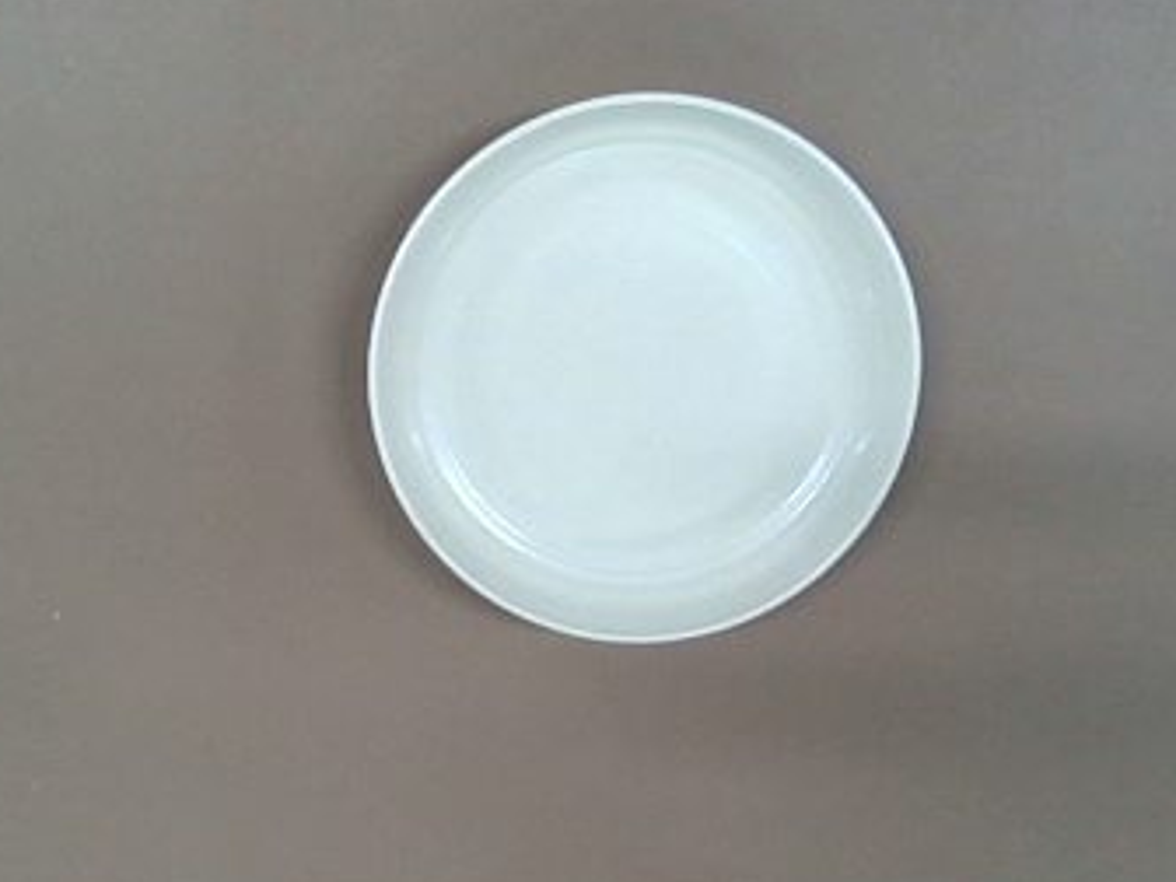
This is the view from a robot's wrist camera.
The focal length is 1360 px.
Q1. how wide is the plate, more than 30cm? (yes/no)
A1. No

